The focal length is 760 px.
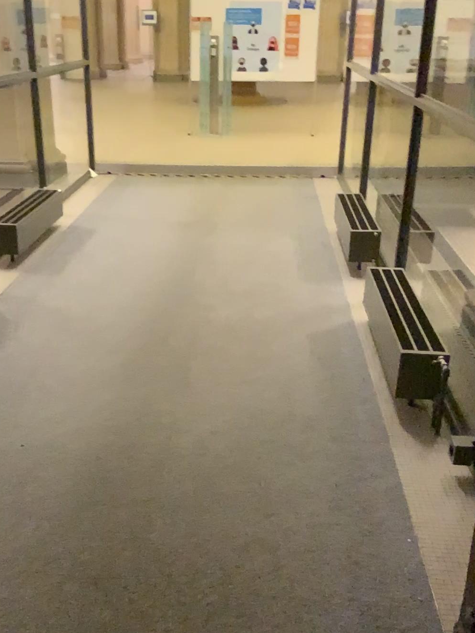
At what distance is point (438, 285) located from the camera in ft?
14.9

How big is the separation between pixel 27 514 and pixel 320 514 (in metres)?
1.00

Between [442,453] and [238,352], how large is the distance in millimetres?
1190

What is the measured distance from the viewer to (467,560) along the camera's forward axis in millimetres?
1801

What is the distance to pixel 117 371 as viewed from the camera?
3604 millimetres

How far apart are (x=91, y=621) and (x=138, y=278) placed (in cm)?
299

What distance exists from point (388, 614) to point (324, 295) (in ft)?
8.63

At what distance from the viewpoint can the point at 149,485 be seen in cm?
270

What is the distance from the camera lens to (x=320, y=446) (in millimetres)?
2997

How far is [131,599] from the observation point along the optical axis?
2145 millimetres

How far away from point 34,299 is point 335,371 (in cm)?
190

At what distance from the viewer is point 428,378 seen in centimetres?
318

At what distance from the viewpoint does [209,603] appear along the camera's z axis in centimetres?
215

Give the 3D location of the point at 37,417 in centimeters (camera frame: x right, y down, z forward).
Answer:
(-84, 43, 316)

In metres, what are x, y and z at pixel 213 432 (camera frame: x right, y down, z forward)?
(-0.10, 0.47, 3.07)

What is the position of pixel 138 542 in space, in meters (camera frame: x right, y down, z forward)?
(-0.32, 0.72, 2.39)

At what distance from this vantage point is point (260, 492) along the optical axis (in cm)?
268
